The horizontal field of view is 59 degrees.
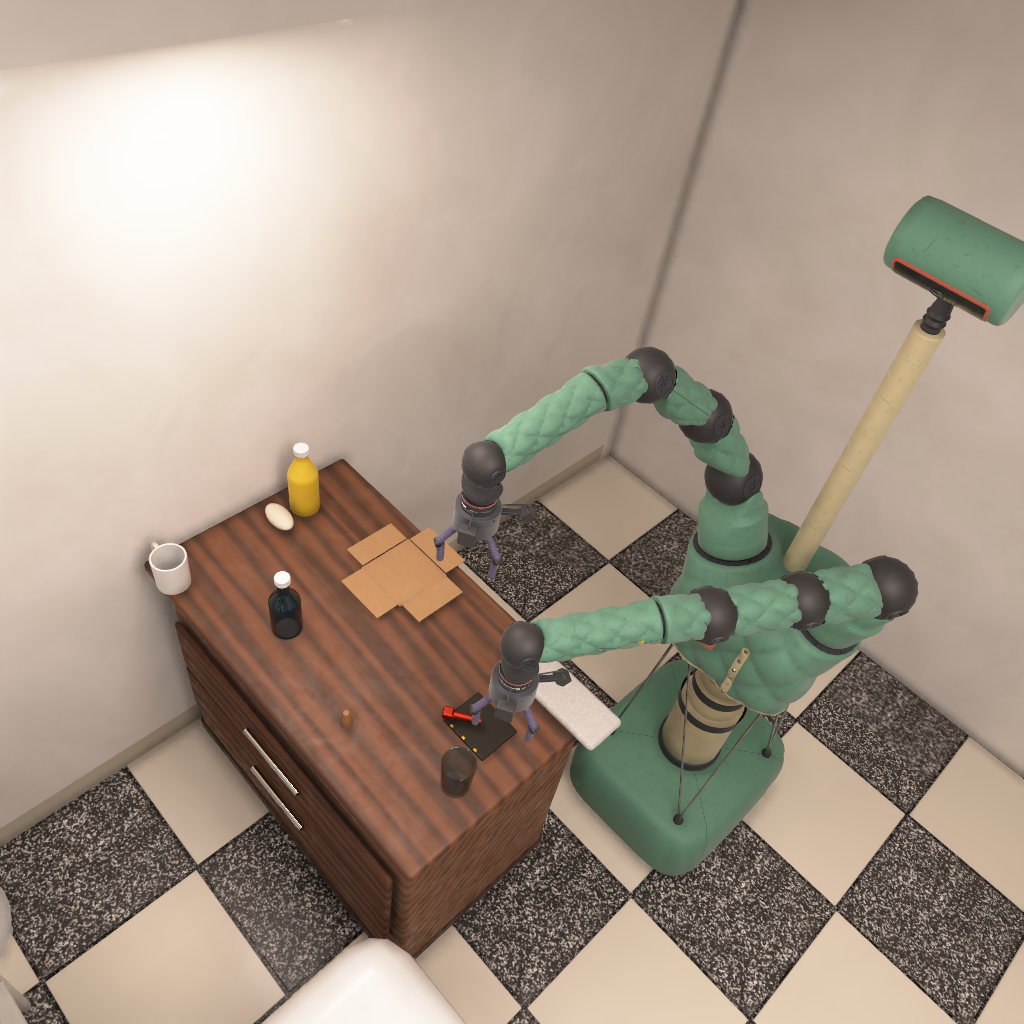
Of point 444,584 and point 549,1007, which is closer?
point 444,584

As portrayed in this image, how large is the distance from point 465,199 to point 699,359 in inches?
46.94

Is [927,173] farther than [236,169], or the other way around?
[927,173]

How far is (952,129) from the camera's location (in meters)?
2.078

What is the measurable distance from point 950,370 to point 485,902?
1.835 meters

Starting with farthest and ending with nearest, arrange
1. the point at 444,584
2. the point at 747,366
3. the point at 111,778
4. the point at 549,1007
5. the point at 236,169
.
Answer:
1. the point at 747,366
2. the point at 111,778
3. the point at 549,1007
4. the point at 444,584
5. the point at 236,169

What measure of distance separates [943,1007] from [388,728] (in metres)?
1.669

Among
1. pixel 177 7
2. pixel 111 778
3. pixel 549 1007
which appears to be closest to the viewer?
pixel 177 7

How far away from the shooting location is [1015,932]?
2466 mm

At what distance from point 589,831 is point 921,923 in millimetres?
926

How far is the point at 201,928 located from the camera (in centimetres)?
221.7

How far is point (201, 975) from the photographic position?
215.0cm

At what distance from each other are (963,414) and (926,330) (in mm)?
1061

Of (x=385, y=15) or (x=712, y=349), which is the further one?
(x=712, y=349)

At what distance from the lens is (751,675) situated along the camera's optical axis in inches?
74.46

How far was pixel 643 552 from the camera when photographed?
10.497 feet

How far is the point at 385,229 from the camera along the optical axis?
1.904 metres

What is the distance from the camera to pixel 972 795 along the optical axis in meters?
2.727

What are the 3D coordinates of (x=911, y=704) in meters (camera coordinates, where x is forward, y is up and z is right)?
(2.917, -0.621, 1.289)

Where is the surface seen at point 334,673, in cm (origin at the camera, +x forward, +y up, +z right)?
(188.4, -33.7, -37.0)

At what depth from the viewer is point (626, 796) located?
94.13 inches

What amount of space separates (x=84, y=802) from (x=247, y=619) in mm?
888

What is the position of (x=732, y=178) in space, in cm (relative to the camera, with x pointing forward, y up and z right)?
(255.3, 94.2, 62.3)
